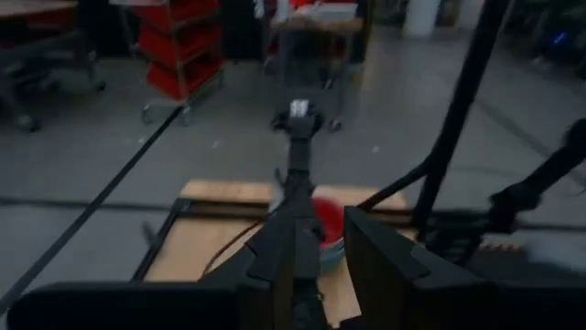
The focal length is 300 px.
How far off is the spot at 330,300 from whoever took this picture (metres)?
0.68

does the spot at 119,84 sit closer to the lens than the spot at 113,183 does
no

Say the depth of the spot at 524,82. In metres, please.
4.21

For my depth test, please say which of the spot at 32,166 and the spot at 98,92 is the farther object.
spot at 98,92

